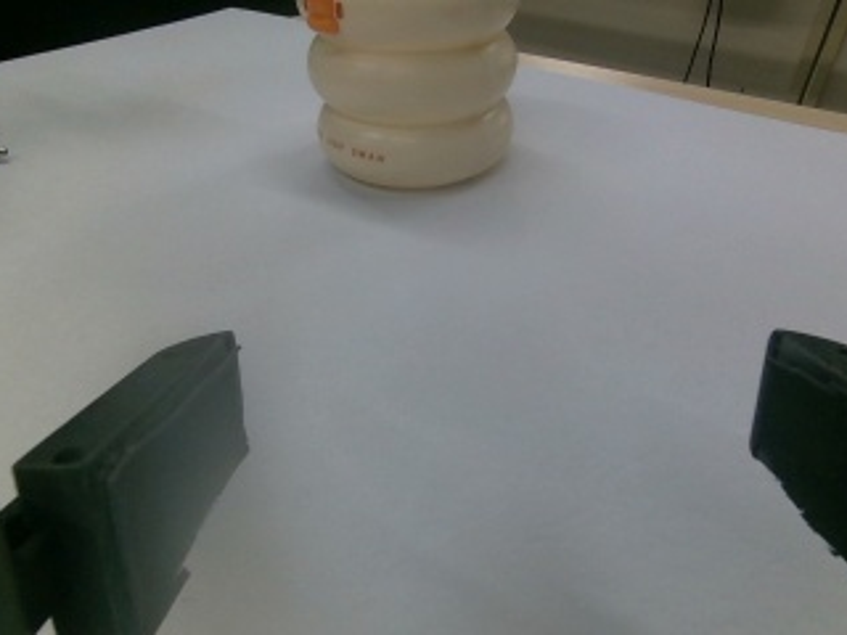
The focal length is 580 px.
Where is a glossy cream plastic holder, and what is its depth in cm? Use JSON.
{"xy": [414, 59], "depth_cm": 24.5}
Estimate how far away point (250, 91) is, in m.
0.406
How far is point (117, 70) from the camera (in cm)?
45.1
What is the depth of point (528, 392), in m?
0.181
